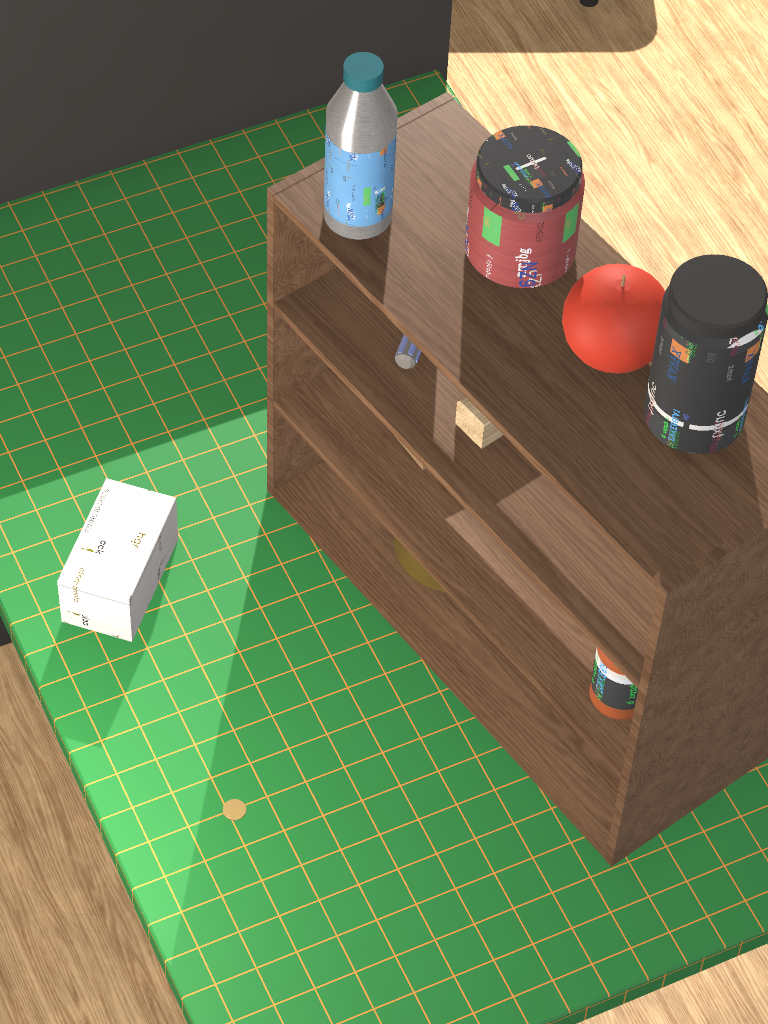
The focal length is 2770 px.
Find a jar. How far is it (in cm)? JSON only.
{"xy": [524, 206], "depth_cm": 208.4}
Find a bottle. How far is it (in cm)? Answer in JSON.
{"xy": [360, 151], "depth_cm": 210.5}
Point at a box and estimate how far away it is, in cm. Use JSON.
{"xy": [118, 559], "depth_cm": 241.0}
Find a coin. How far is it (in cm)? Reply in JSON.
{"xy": [234, 809], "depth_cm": 233.8}
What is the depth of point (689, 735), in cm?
222.5
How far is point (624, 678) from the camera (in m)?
2.191
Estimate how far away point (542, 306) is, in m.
2.151
